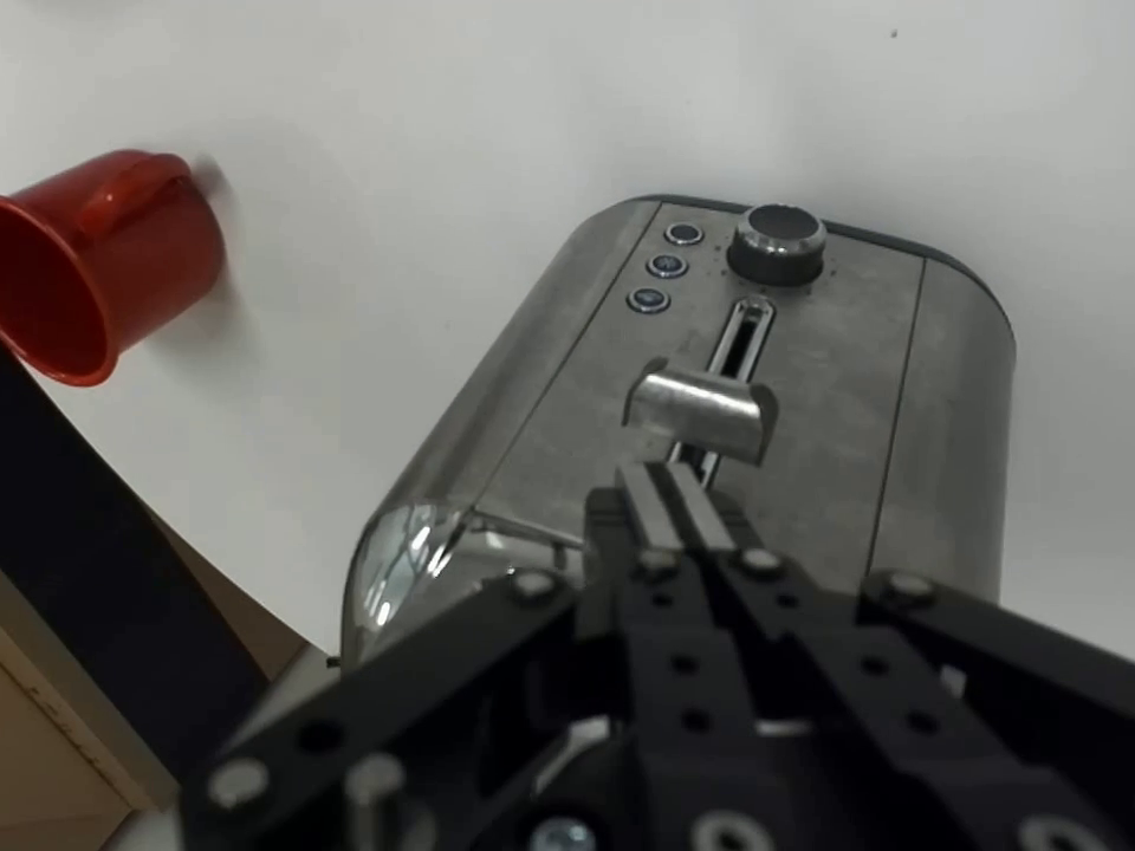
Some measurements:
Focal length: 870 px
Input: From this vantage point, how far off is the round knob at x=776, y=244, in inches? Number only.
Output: 9.8
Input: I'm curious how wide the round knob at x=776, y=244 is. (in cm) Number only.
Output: 2.6
